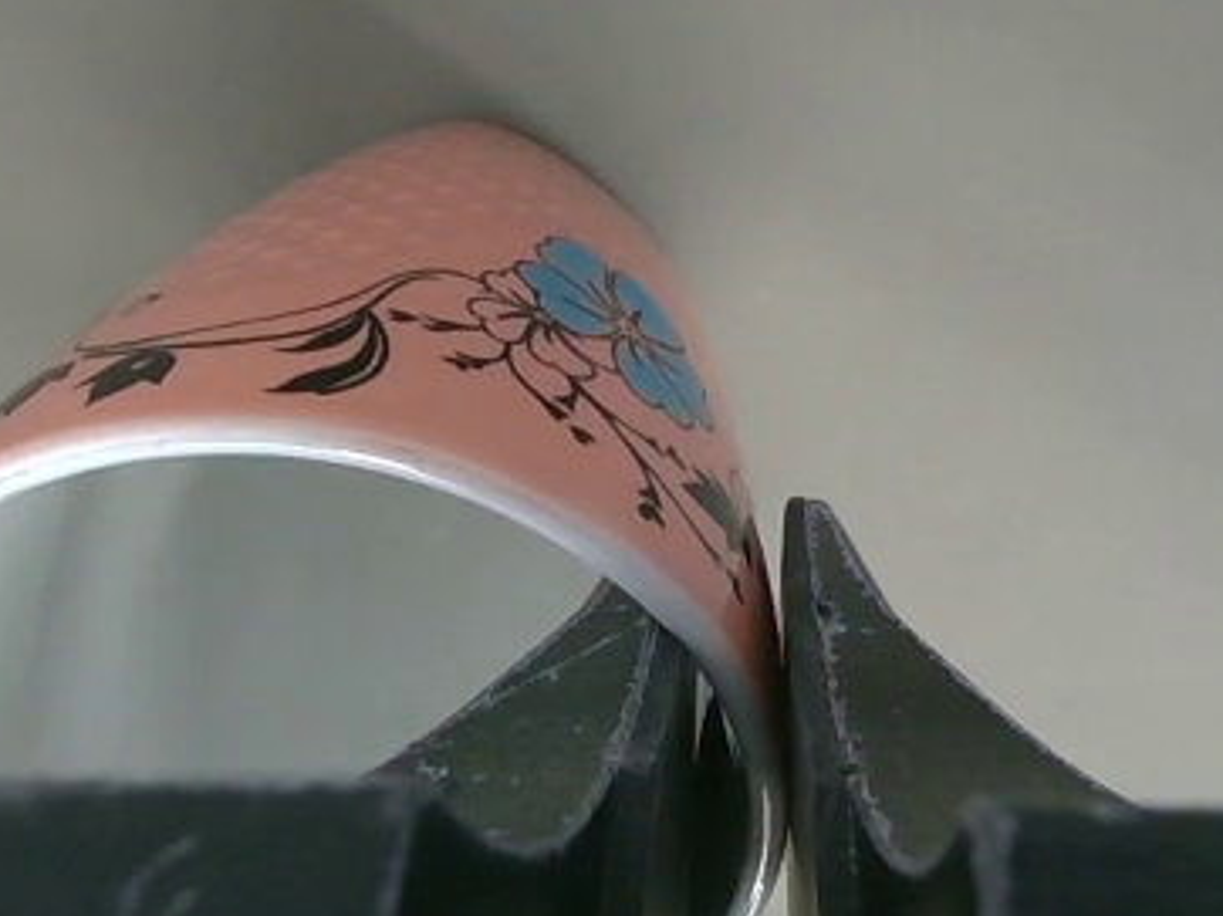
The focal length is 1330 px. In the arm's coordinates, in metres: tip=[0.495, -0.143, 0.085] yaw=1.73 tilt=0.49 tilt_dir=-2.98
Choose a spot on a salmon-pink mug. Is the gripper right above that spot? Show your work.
Salmon-pink mug: pixel (430, 478)
Going straight down, the gripper lands at: (752, 324)
Offset right in the picture ≈ -0.023 m
Offset up in the picture ≈ 0.030 m (measured parallel to the ground, though from here the point appears below the landing spot)
Picture right, in the arm's axes = (cos(yaw), sin(yaw)) = (cos(1.73), sin(1.73)) = (-0.159, 0.987)
Picture up, in the arm's axes = (-sin(yaw), cos(yaw)) = (-0.987, -0.159)
Move = offset right × picture right + offset up × picture up = -0.023 × (-0.159, 0.987) + 0.030 × (-0.987, -0.159) = (-0.026, -0.027) m
Target = tip + move = (0.495, -0.143) + (-0.026, -0.027) = (0.469, -0.170) m
Distance to move = √((-0.026)² + (-0.027)²) = 0.037 m
Lined up (within 0.02 m)? 0.037 ≥ 0.02, so no
